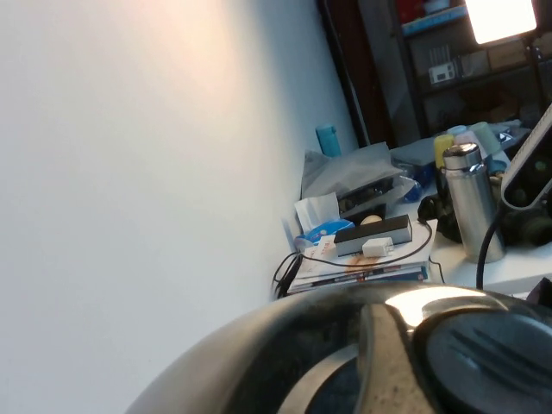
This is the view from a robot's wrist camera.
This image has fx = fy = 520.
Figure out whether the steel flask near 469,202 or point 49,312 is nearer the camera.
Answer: Point 49,312.
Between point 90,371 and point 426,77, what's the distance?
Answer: 165.0 inches.
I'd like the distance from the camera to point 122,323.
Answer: 30.8 inches.
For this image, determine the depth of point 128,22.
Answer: 42.9 inches.
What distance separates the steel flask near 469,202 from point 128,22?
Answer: 39.4 inches.
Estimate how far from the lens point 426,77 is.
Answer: 171.3 inches.
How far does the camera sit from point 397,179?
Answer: 98.4 inches.
